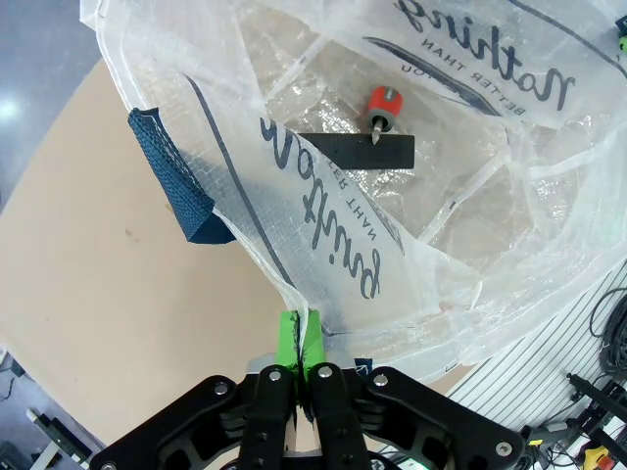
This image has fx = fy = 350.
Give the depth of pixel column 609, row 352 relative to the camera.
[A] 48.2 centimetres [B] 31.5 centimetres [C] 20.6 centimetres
B
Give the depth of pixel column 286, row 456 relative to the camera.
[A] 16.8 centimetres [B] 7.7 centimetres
B
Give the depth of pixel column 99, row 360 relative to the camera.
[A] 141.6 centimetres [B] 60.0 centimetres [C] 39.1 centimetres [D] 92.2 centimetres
C
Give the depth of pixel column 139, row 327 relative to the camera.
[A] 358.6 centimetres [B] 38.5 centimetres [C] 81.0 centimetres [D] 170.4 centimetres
B
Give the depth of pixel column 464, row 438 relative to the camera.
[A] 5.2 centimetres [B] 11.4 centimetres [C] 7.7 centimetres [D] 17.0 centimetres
C
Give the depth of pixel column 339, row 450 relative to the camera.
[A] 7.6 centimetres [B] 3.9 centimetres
A
